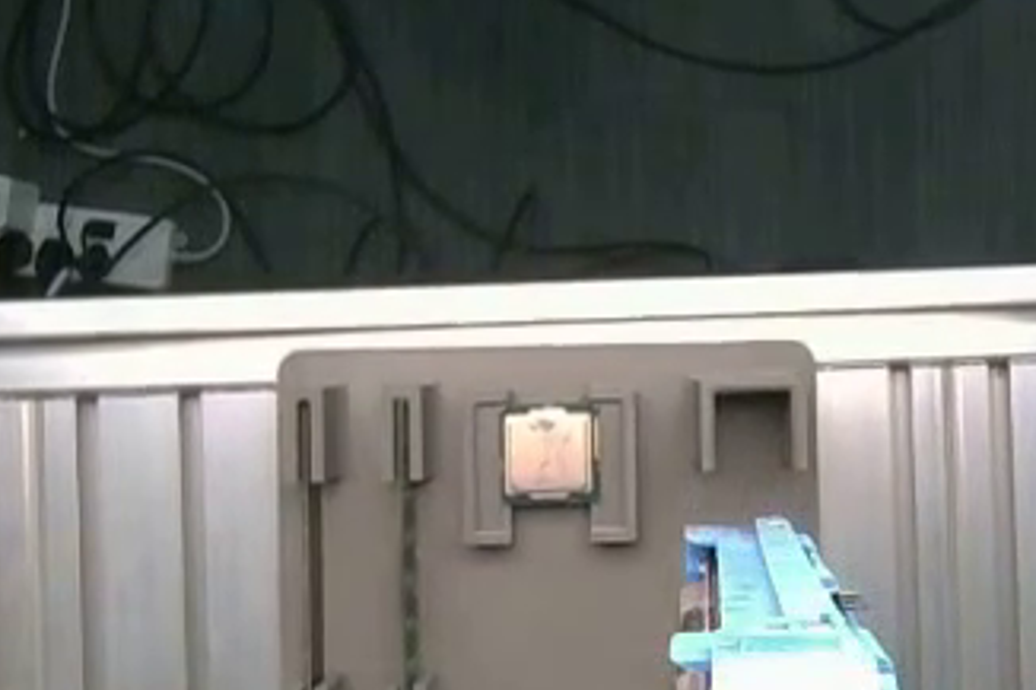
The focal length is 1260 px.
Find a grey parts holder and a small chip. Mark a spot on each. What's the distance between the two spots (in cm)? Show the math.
Grey parts holder: pixel (490, 503), depth ≈ 47.1 cm
Small chip: pixel (548, 440), depth ≈ 46.8 cm
Difference in the image plane ≈ 3.2 cm
Depth difference = 47.1 − 46.8 = 0.3 cm
Distance = √(difference in the image plane² + depth difference²) = √(3.2² + 0.3²) = 3.2 cm
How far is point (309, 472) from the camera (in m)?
0.47
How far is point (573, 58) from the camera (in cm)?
127.8
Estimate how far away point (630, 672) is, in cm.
47.8
